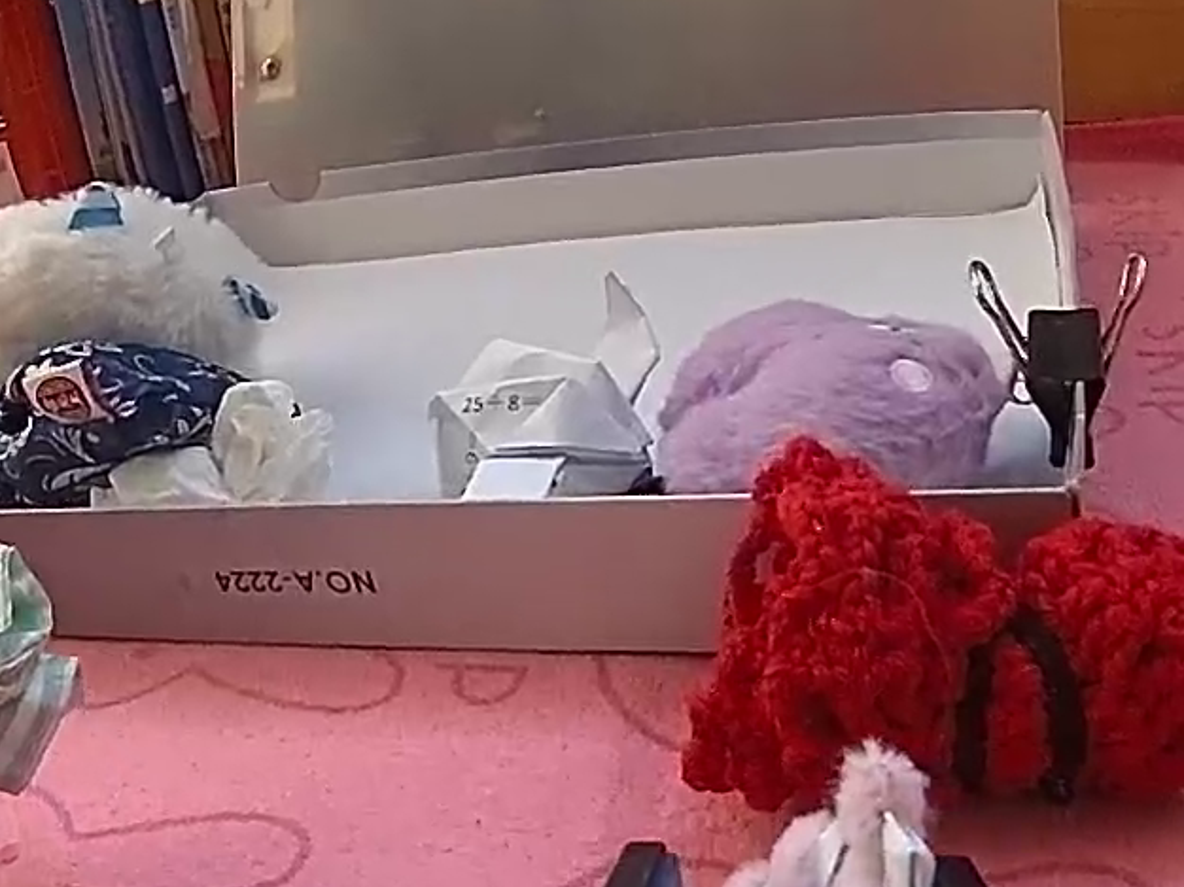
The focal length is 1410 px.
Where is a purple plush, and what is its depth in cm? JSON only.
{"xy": [899, 394], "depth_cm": 26.5}
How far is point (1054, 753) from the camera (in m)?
0.21
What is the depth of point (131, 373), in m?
0.29
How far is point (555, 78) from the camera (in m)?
0.48
